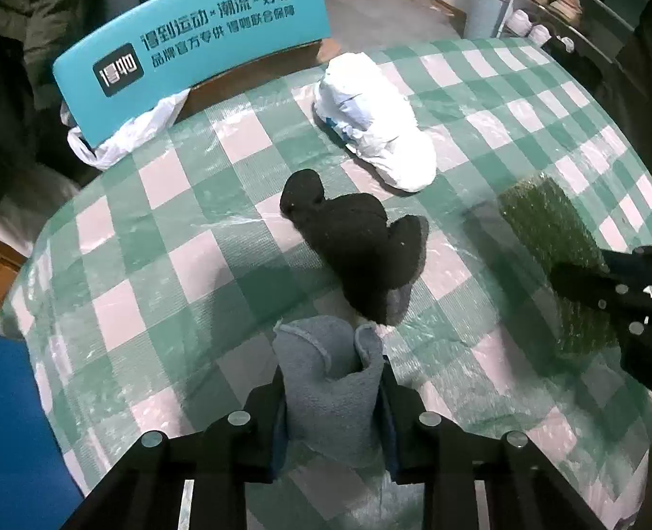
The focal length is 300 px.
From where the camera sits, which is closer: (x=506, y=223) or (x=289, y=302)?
(x=289, y=302)

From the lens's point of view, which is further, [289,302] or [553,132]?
[553,132]

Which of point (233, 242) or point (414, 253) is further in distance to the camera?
point (233, 242)

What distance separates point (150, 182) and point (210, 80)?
21.5 cm

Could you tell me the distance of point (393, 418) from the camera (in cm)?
7.5

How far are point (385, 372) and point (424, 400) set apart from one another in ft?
0.192

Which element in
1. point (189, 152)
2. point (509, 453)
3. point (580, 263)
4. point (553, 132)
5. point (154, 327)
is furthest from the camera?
point (553, 132)

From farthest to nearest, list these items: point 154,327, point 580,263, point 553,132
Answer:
1. point 553,132
2. point 154,327
3. point 580,263

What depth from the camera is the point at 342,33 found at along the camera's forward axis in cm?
80.0

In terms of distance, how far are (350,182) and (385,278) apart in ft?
0.248

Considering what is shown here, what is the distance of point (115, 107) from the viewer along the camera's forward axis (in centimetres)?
24.0

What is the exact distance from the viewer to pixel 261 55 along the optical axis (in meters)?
0.300

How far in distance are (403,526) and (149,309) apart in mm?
185

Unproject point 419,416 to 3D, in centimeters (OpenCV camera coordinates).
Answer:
(2.7, 4.3, 7.4)

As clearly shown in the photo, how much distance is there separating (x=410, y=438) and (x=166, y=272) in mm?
149

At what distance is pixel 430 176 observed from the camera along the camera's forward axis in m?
0.161

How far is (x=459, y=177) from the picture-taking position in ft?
0.600

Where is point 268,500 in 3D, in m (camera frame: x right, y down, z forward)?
(-0.030, 0.118, 0.112)

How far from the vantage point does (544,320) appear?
0.489ft

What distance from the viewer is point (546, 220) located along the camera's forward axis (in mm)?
120

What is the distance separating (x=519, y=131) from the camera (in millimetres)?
198

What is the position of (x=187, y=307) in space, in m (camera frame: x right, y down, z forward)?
(-0.076, 0.022, 0.147)

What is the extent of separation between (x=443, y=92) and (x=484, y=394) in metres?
0.227
